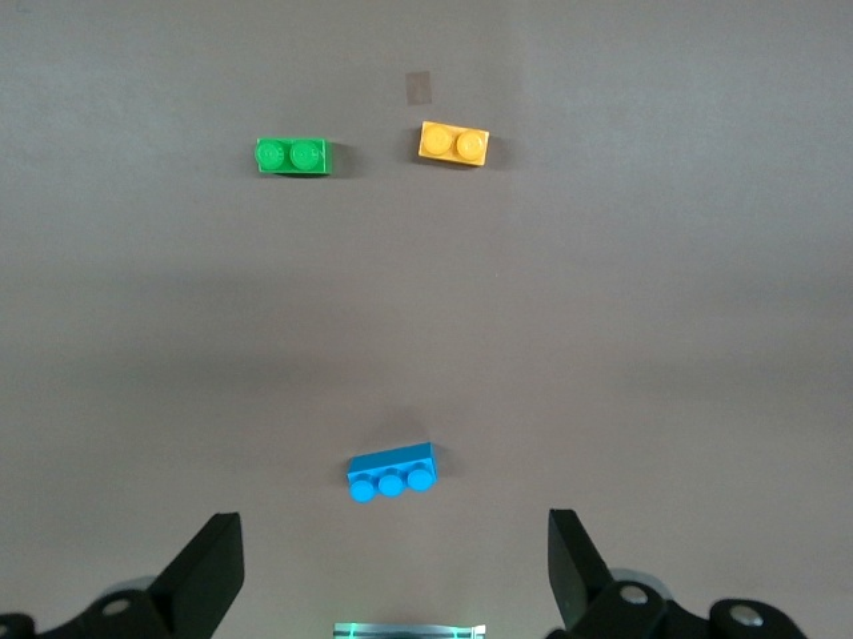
Input: The green two-stud brick seen at column 285, row 156 is not as close as the yellow block seen at column 448, row 143 to which side edge of the photo, left or right?
Output: right
Input: Sorting the green two-stud brick seen at column 285, row 156 and the yellow block seen at column 448, row 143 by pixel x in ascending order, which comes first, the yellow block seen at column 448, row 143 or the green two-stud brick seen at column 285, row 156?
Output: the green two-stud brick
